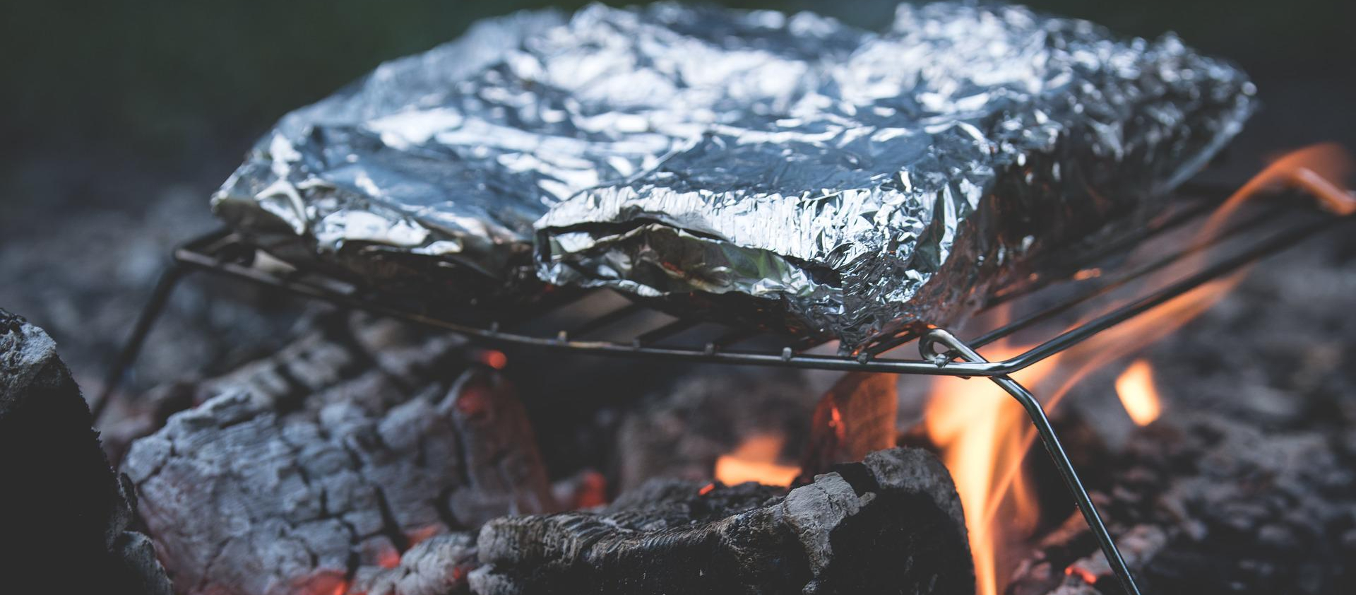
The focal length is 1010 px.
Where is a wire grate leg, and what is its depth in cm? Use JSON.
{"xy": [137, 336], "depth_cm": 38.1}
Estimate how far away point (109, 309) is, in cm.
55.0
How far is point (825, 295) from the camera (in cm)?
25.3
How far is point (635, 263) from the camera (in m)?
0.276
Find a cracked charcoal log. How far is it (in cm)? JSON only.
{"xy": [304, 374], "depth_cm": 38.9}
